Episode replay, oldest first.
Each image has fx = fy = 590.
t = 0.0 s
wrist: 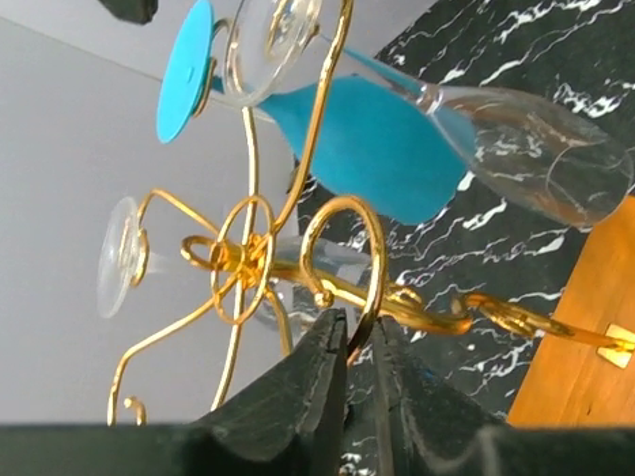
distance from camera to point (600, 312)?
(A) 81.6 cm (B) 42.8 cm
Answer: B
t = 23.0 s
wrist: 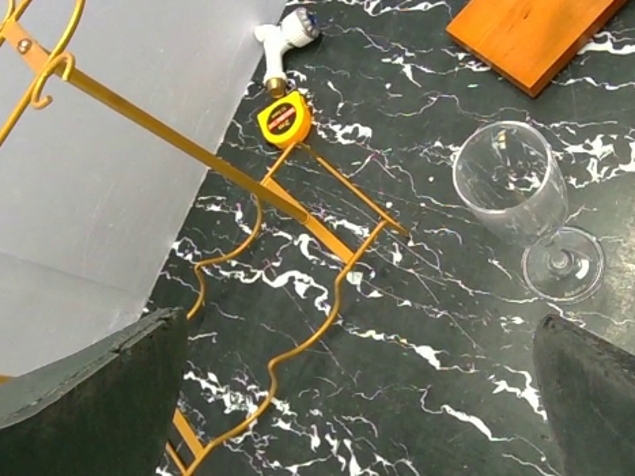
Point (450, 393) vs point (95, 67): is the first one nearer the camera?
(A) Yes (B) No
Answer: A
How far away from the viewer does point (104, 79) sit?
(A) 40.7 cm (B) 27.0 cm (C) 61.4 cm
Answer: C
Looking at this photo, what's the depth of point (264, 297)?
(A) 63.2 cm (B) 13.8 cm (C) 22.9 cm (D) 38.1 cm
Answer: A
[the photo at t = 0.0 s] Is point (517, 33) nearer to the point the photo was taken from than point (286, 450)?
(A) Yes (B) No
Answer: B
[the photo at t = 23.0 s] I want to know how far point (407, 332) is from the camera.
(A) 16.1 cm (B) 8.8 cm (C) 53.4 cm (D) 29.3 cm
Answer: C
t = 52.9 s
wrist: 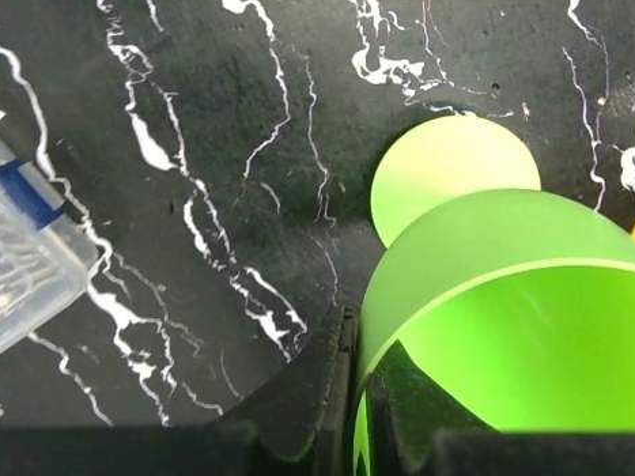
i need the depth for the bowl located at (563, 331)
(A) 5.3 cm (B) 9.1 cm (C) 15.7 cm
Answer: C
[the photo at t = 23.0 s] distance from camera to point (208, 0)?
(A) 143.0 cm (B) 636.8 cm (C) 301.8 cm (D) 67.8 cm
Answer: D
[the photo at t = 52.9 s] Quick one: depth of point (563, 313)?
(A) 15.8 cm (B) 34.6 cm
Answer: A
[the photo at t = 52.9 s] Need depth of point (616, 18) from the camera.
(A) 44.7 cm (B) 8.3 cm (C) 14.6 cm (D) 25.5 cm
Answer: D
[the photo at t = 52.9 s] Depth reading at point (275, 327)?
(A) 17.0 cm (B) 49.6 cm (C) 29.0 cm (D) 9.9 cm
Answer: C
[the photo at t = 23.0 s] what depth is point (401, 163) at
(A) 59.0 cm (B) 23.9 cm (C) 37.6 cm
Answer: A
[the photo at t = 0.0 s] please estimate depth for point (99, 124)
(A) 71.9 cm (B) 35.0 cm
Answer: A
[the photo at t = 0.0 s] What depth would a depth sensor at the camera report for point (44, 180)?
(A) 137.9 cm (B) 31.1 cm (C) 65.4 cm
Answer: C
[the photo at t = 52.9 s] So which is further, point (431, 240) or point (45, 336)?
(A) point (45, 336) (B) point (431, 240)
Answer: A
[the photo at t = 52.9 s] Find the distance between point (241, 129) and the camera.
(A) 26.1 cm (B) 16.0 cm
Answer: A
